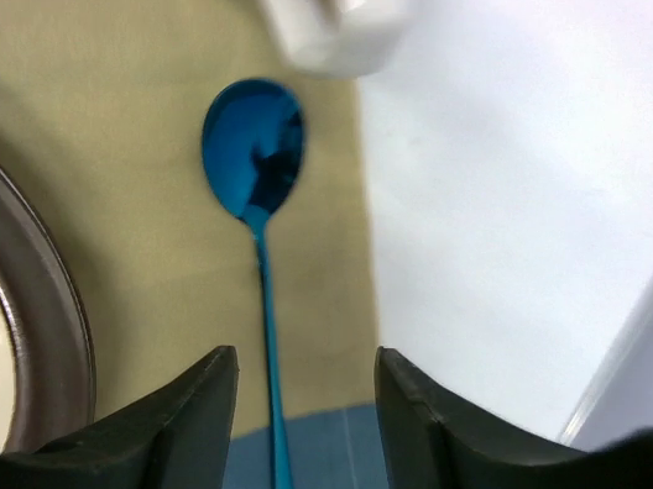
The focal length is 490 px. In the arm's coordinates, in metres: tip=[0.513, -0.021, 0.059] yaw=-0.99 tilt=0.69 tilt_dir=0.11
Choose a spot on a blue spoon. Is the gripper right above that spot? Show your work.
Blue spoon: at (254, 133)
Spot straight below the gripper: (259, 307)
Gap right in the image ≈ -0.001 m
Gap up in the image ≈ 0.068 m
Image right, in the arm's axes = (cos(yaw), sin(yaw)) = (cos(-0.99), sin(-0.99)) = (0.549, -0.836)
Image up, in the arm's axes = (-sin(yaw), cos(yaw)) = (0.836, 0.549)
Move = gap right · image right + gap up · image up = -0.001 · (0.549, -0.836) + 0.068 · (0.836, 0.549) = (0.056, 0.038) m
Goal = tip + move = (0.513, -0.021) + (0.056, 0.038) = (0.569, 0.017) m
Length of the move = √(0.056² + 0.038²) = 0.068 m
Lined up (within 0.02 m)? 0.068 ≥ 0.02, so no
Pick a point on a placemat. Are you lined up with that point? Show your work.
Placemat: at (87, 90)
Spot straight below the gripper: (259, 307)
Gap right in the image ≈ -0.057 m
Gap up in the image ≈ 0.081 m
Image right, in the arm's axes = (cos(yaw), sin(yaw)) = (cos(-0.99), sin(-0.99)) = (0.549, -0.836)
Image up, in the arm's axes = (-sin(yaw), cos(yaw)) = (0.836, 0.549)
Move = gap right · image right + gap up · image up = -0.057 · (0.549, -0.836) + 0.081 · (0.836, 0.549) = (0.036, 0.092) m
Goal = tip + move = (0.513, -0.021) + (0.036, 0.092) = (0.549, 0.071) m
Length of the move = √(0.036² + 0.092²) = 0.099 m
Lined up (within 0.02 m)? 0.099 ≥ 0.02, so no
